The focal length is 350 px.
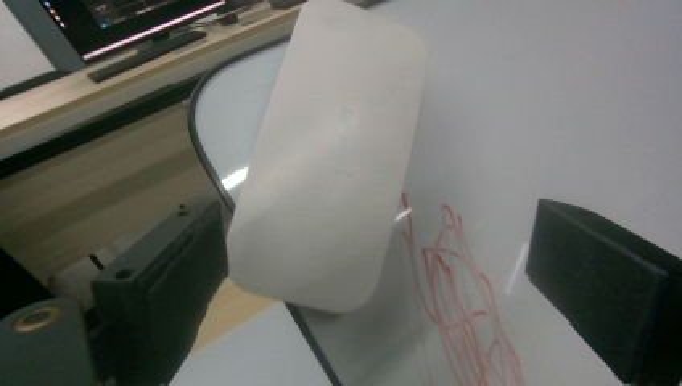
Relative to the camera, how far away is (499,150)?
185 millimetres

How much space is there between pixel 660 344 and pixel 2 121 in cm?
159.0

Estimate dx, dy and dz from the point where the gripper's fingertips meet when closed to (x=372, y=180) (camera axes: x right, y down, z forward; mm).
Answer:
(5, -13, 47)

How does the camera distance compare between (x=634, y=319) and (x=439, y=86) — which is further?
(x=439, y=86)

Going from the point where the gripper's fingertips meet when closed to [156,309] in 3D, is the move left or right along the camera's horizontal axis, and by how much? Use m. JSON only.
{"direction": "left", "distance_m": 0.043}

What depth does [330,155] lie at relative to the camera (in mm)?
160

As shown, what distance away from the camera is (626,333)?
0.216 feet

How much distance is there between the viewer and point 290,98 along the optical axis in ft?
0.53

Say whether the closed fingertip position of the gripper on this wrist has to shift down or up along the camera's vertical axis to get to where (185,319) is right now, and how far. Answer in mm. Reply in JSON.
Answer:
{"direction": "down", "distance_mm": 19}

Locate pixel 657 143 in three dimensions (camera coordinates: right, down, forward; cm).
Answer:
(18.8, -2.9, 20.6)

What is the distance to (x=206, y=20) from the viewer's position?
4.940ft

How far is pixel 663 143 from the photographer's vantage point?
0.681 ft

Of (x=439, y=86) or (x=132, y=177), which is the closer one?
(x=439, y=86)

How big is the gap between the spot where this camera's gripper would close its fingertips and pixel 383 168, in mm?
53

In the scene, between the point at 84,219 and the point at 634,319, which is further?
the point at 84,219

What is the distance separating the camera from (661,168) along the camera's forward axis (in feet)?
0.67

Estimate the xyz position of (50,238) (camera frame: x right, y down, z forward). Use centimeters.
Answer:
(-106.5, 16.7, 126.8)

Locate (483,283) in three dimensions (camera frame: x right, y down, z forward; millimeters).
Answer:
(71, 45, 175)

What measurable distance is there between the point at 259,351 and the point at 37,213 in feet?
4.34

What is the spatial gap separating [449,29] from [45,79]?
1.91 meters

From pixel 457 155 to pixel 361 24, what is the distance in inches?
3.19

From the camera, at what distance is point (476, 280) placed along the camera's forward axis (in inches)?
6.86

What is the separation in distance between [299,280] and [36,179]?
141.7 cm

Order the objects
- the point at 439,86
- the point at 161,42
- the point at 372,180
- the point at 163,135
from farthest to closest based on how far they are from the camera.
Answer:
1. the point at 161,42
2. the point at 163,135
3. the point at 439,86
4. the point at 372,180

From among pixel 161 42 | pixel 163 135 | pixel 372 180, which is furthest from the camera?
pixel 161 42

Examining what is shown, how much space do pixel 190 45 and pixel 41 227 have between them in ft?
2.79

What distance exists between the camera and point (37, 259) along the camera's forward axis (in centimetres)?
129.2
